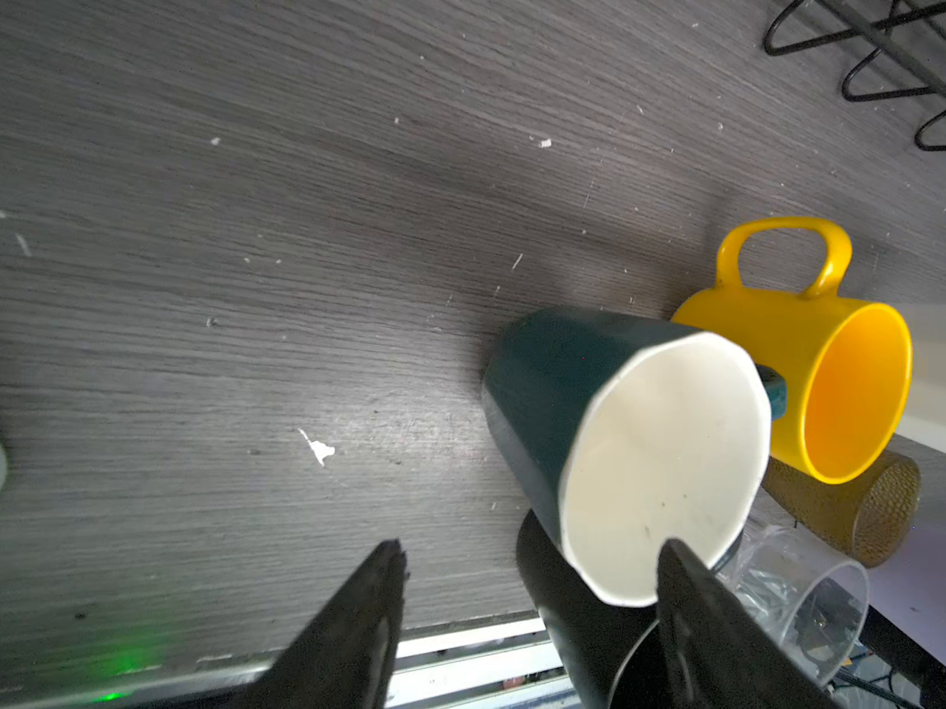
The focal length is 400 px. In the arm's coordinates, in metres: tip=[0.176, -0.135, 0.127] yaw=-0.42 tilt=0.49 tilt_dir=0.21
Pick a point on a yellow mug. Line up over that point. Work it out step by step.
Yellow mug: at (744, 331)
Where the gripper would land: (429, 403)
Error right in the image ≈ 0.147 m
Error up in the image ≈ 0.034 m
Image right, in the arm's axes = (cos(yaw), sin(yaw)) = (cos(-0.42), sin(-0.42)) = (0.913, -0.408)
Image up, in the arm's axes = (-sin(yaw), cos(yaw)) = (0.408, 0.913)
Move = error right * image right + error up * image up = 0.147 * (0.913, -0.408) + 0.034 * (0.408, 0.913) = (0.148, -0.029) m
Goal = tip + move = (0.176, -0.135) + (0.148, -0.029) = (0.324, -0.164) m
Length of the move = sqrt(0.148^2 + (-0.029)^2) = 0.151 m
Lined up to begin with (within 0.02 m)? 0.151 >= 0.02, so no
